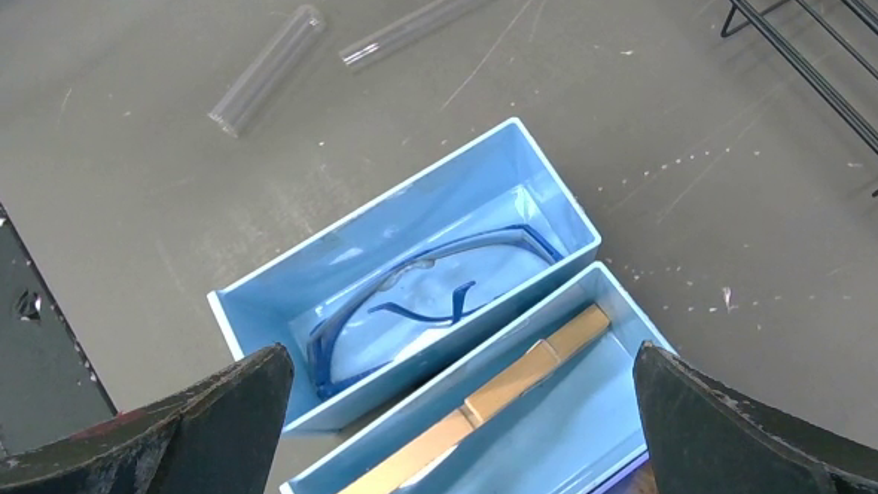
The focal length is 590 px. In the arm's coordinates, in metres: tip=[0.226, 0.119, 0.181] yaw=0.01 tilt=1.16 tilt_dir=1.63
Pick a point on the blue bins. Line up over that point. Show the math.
Blue bins: pixel (418, 206)
Where the gripper would land: (491, 401)
Gap right in the image ≈ -0.036 m
Gap up in the image ≈ 0.098 m
Image right, in the arm's axes = (cos(yaw), sin(yaw)) = (cos(0.01), sin(0.01)) = (1.000, 0.010)
Image up, in the arm's axes = (-sin(yaw), cos(yaw)) = (-0.010, 1.000)
Move = gap right × image right + gap up × image up = -0.036 × (1.000, 0.010) + 0.098 × (-0.010, 1.000) = (-0.037, 0.098) m
Target = tip + move = (0.226, 0.119) + (-0.037, 0.098) = (0.189, 0.217) m
Length of the move = √((-0.037)² + 0.098²) = 0.105 m
Already lined up (within 0.02 m)? 0.105 ≥ 0.02, so no
